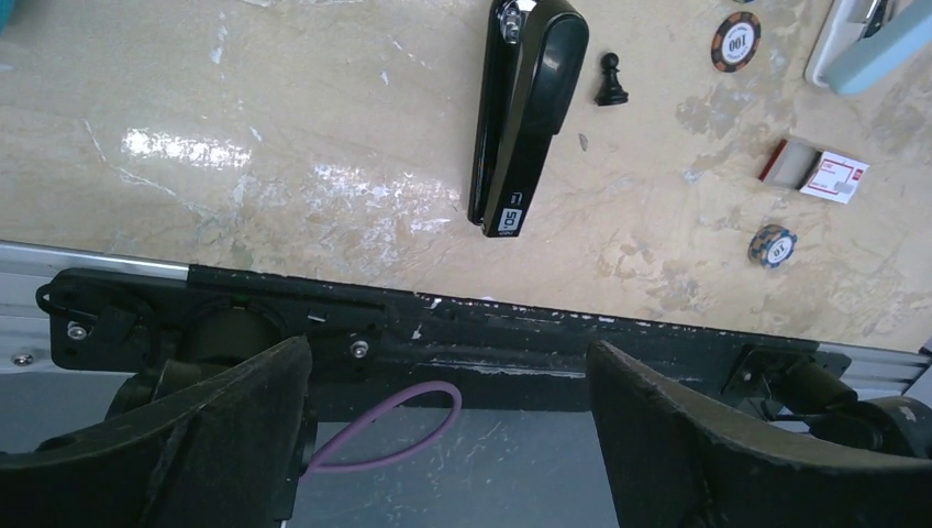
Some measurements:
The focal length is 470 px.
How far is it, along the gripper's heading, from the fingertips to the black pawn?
Approx. 8.4 inches.

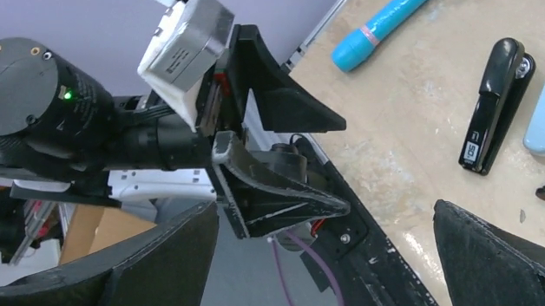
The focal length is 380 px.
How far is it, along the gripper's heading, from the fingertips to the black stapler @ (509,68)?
Approx. 10.2 inches.

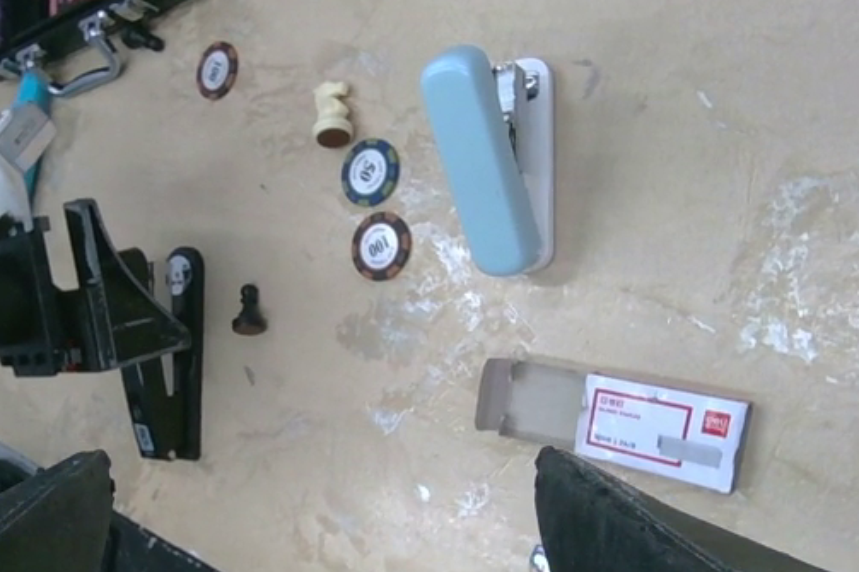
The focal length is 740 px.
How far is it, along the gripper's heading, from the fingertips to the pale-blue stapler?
Approx. 8.3 inches.

